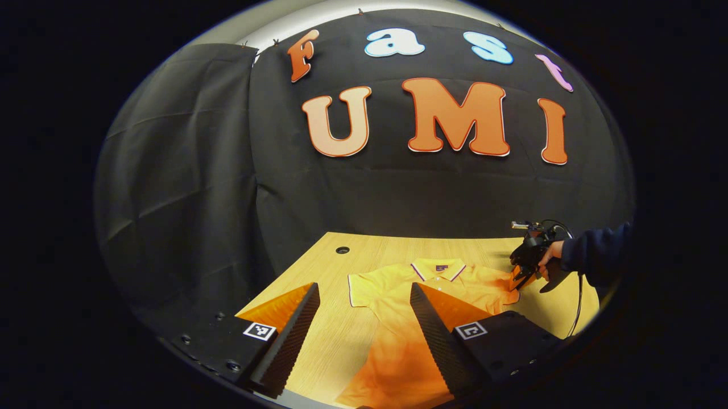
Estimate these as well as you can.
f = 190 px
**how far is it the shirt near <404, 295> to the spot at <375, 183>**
They're about 465 mm apart.

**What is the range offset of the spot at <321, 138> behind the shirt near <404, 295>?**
230 mm behind.

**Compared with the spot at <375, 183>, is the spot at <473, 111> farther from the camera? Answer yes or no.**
No.

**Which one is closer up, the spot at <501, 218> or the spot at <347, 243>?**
Pretty sure it's the spot at <501, 218>.

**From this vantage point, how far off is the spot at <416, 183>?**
Roughly 648 mm.

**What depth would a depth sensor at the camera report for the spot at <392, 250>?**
The spot at <392, 250> sits about 693 mm away.

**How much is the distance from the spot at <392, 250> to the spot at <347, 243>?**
approx 202 mm

